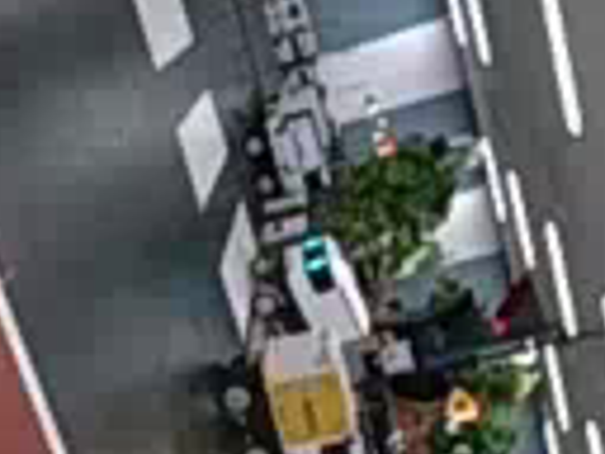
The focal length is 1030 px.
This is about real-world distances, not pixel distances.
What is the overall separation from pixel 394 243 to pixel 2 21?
19.627ft

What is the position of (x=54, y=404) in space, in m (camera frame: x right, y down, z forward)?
(-0.801, 0.570, 3.202)

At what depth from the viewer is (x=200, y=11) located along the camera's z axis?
29.968ft

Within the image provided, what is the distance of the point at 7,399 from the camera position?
2830 mm

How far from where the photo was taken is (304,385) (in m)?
5.544

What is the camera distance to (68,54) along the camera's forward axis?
4.572m

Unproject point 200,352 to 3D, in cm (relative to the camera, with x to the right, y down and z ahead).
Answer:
(-56.6, 68.9, 559.6)

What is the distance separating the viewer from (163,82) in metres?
6.583

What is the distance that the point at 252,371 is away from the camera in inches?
227.69

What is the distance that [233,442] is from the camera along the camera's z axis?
5.771 metres

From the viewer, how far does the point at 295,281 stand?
24.756 feet

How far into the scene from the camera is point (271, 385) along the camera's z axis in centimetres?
554.6

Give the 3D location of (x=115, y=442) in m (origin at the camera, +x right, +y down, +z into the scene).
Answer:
(-0.693, 0.798, 3.706)
